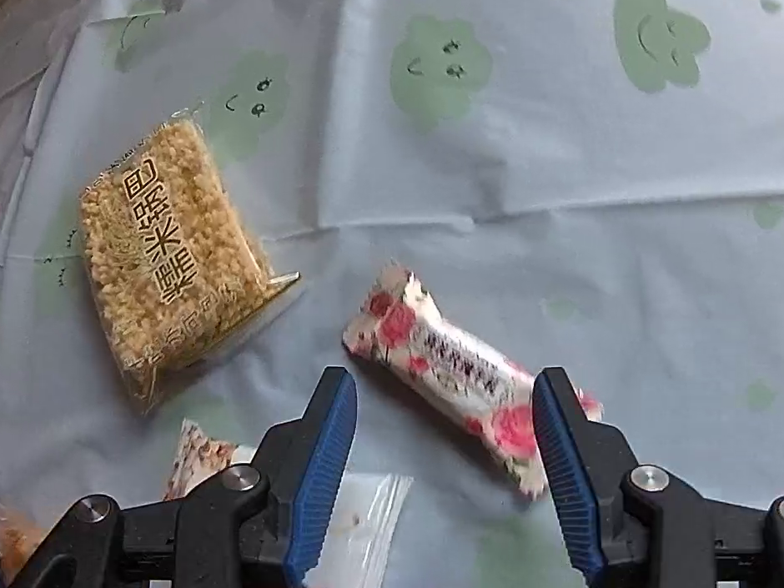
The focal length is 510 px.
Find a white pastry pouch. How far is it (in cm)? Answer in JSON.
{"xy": [354, 555], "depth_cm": 12.7}
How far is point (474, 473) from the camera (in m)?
0.144
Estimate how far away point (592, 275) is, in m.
0.162
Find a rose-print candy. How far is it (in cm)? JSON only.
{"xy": [470, 381], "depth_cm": 14.3}
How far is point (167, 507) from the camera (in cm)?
7.0
